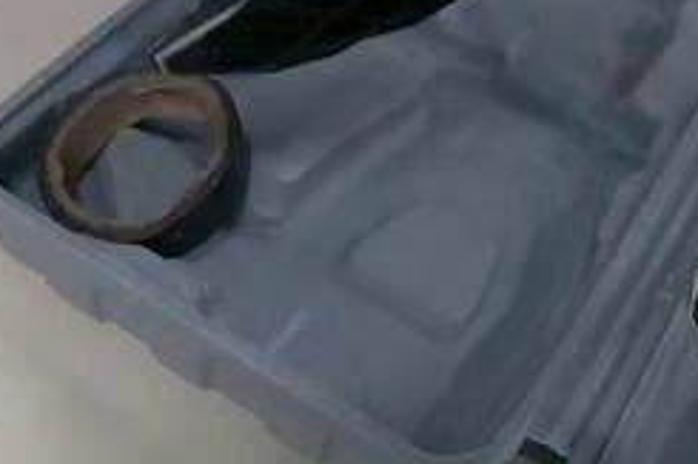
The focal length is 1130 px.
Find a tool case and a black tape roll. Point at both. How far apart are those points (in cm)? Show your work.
Tool case: pixel (497, 189), depth ≈ 24.5 cm
Black tape roll: pixel (123, 103), depth ≈ 24.3 cm
Gap in the image plane ≈ 8.3 cm
Depth gap = 24.5 - 24.3 = 0.2 cm
Distance = sqrt(gap in the image plane^2 + depth gap^2) = sqrt(8.3^2 + 0.2^2) = 8.3 cm
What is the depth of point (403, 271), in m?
0.23
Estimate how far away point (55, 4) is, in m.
0.28
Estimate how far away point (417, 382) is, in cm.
21.1
